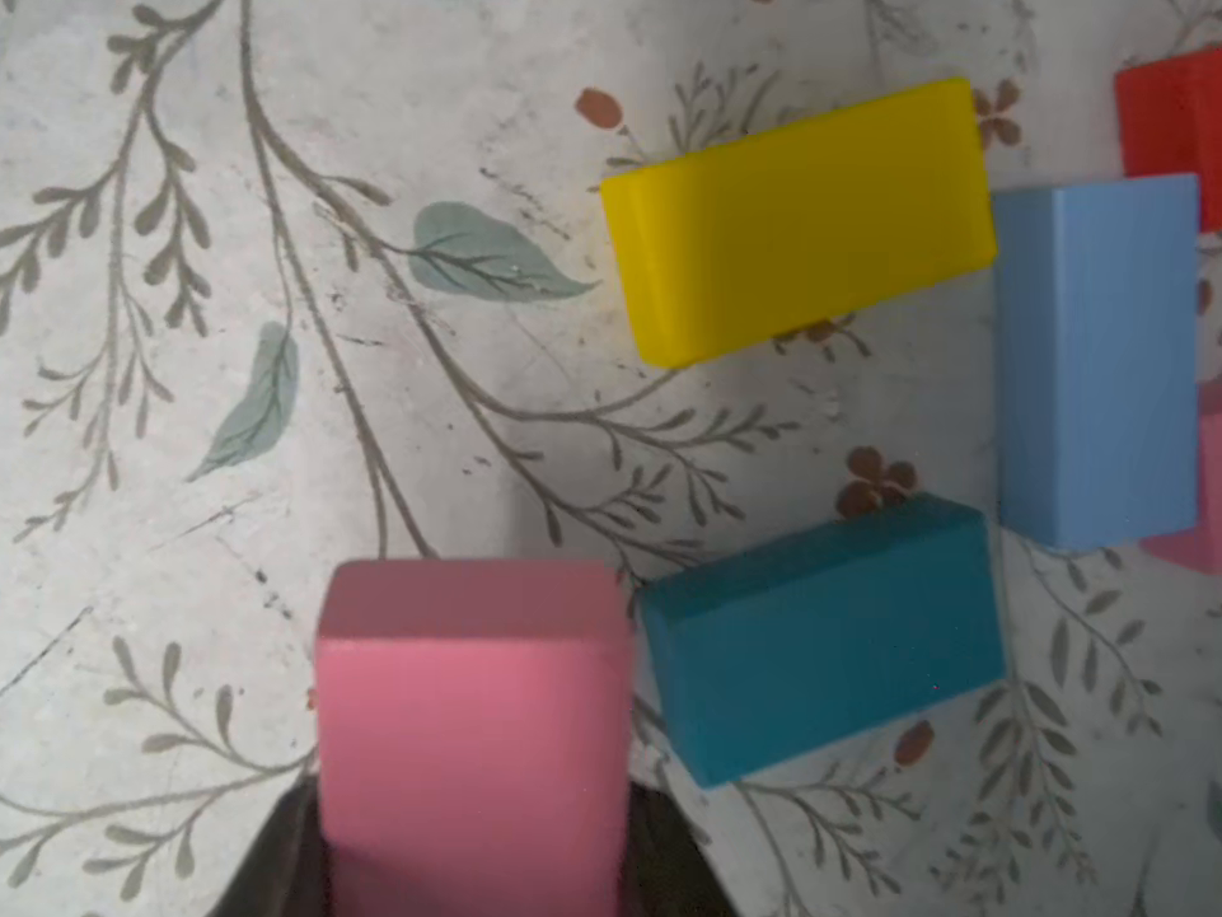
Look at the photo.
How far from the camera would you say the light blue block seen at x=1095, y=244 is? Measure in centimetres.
14.6 cm.
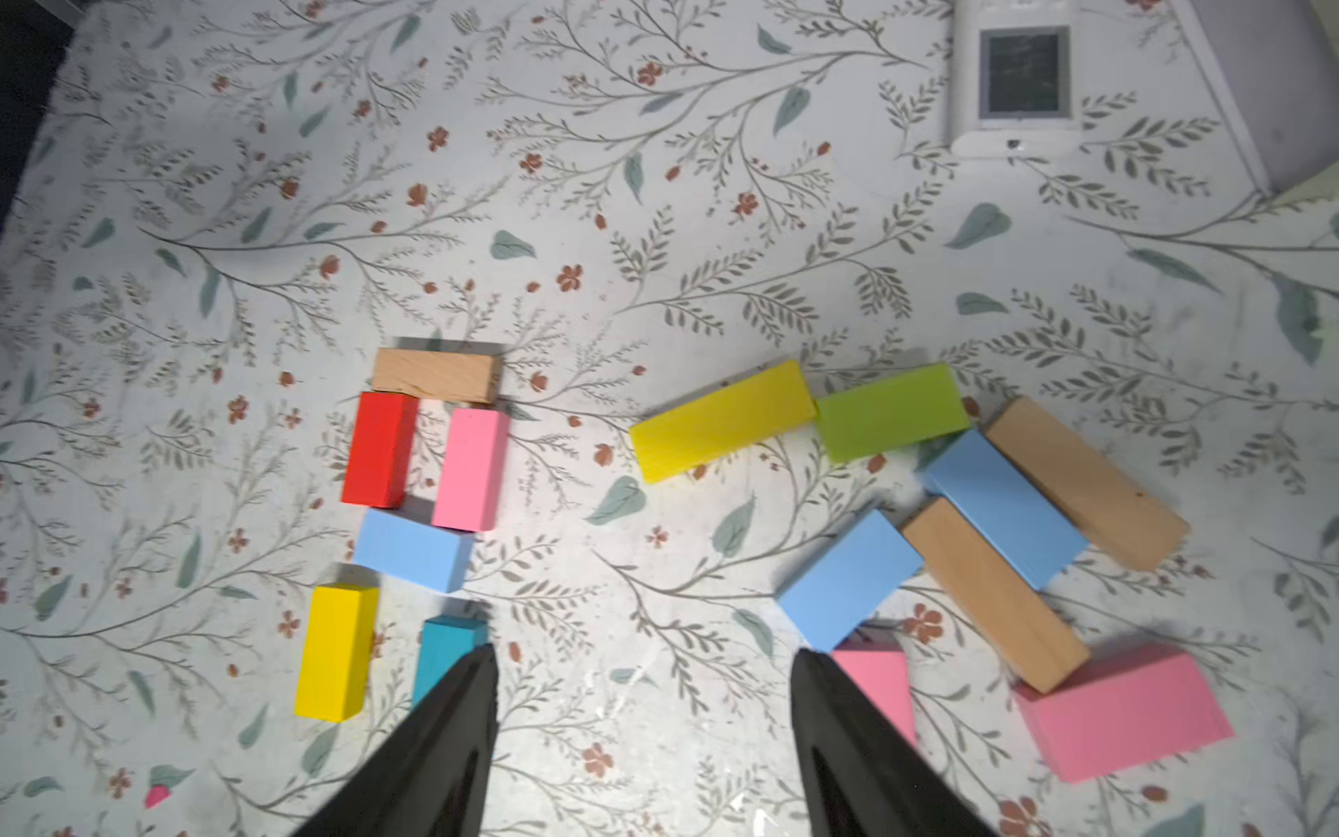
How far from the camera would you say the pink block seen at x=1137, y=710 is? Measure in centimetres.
18.0 cm.
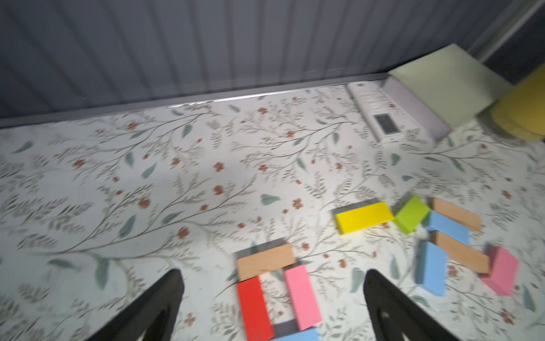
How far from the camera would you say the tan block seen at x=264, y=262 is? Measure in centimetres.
24.8 cm.
